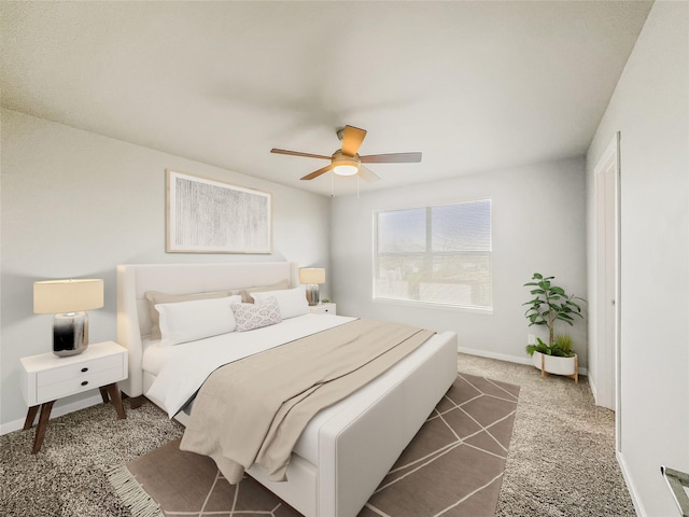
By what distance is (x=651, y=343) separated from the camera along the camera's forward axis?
1395mm

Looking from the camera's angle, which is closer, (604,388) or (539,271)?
(604,388)

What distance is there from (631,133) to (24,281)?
4454mm

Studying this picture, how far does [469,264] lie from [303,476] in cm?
355

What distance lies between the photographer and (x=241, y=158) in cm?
336

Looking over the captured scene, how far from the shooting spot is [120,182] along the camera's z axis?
9.34ft

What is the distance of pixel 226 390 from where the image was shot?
1.74 meters

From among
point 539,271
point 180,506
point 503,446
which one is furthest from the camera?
point 539,271

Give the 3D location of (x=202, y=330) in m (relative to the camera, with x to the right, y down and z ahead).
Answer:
(-1.33, 0.67, 2.67)

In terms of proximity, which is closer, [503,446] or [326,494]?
[326,494]

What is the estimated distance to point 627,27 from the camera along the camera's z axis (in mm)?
1482

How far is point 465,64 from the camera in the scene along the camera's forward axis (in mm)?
1761

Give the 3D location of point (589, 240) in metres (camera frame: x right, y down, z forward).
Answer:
(2.67, -0.19, 3.10)

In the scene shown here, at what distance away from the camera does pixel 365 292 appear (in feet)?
16.7

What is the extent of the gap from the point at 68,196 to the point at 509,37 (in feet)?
11.7

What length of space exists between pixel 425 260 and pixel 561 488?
316 cm

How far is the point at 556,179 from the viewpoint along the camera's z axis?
11.4 feet

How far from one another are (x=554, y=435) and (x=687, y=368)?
149 cm

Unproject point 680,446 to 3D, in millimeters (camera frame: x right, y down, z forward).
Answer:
(1298, 725, 1100)

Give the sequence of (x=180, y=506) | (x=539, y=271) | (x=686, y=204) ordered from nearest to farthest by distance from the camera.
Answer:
(x=686, y=204) → (x=180, y=506) → (x=539, y=271)

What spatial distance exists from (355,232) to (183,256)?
282cm

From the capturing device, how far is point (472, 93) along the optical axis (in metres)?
2.08
